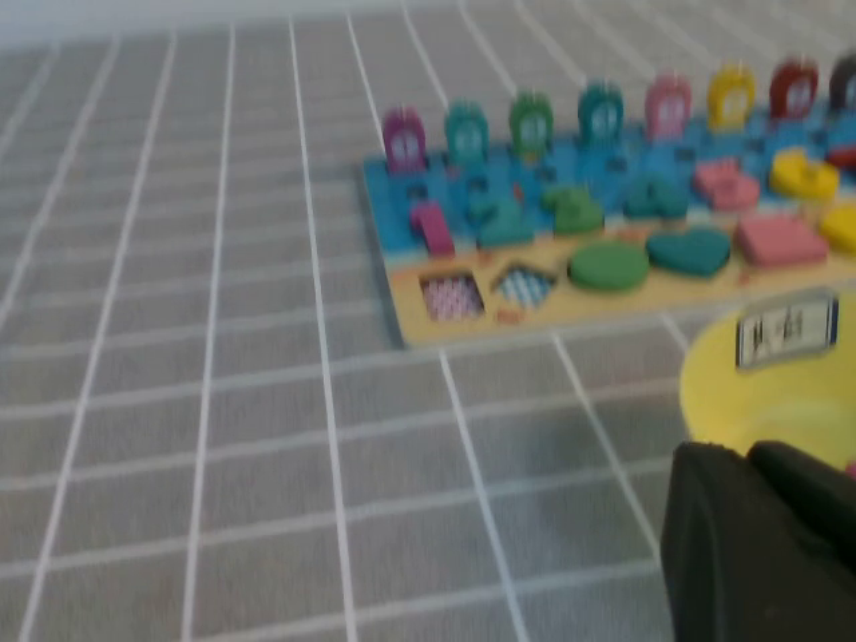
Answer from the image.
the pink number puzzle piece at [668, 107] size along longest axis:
3.4 cm
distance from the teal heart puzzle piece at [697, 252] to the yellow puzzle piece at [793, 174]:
8.6 cm
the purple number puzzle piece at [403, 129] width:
2.2 cm
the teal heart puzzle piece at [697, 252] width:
3.4 cm
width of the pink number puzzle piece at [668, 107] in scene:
2.4 cm
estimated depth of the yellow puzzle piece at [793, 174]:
39.9 cm
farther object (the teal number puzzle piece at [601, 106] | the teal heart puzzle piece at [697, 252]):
the teal number puzzle piece
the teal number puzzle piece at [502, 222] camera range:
38.4 cm
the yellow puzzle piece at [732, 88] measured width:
2.5 cm
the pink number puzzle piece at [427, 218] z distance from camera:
39.1 cm
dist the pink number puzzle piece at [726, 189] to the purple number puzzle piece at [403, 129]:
16.7 cm
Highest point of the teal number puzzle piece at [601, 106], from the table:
3.5 cm
